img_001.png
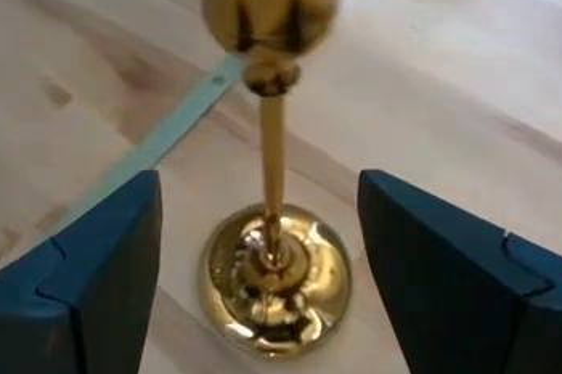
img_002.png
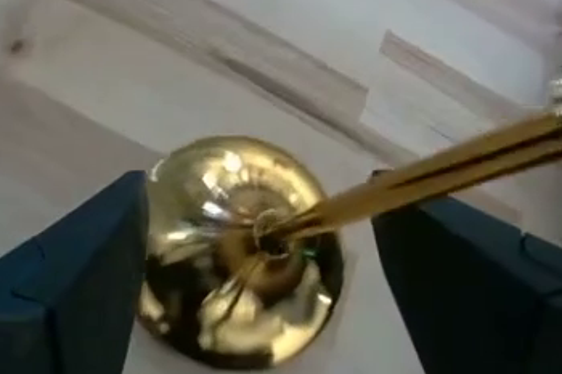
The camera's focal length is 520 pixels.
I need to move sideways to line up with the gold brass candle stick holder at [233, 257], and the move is 0.7 centimetres left.
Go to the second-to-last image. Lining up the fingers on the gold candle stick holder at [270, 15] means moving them 0.3 centimetres left and 4.2 centimetres up.
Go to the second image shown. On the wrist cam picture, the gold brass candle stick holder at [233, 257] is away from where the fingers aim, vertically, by 3.1 centimetres down.
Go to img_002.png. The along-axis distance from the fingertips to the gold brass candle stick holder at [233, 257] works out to 2.4 centimetres.
